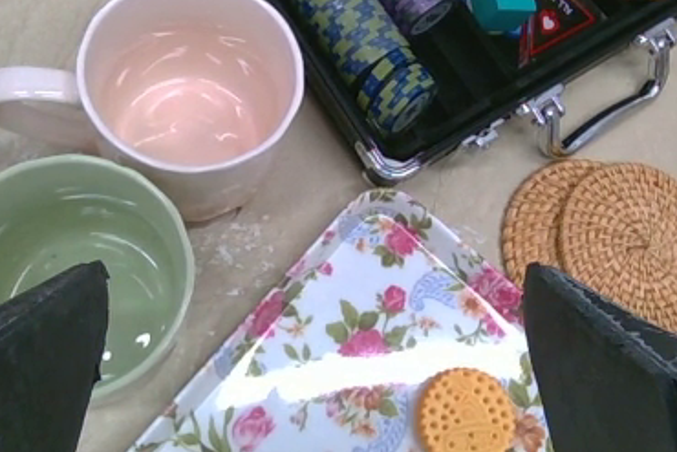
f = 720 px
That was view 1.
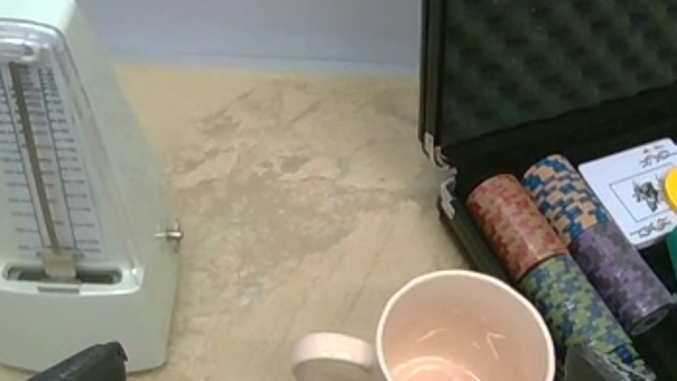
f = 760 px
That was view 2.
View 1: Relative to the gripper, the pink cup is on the left.
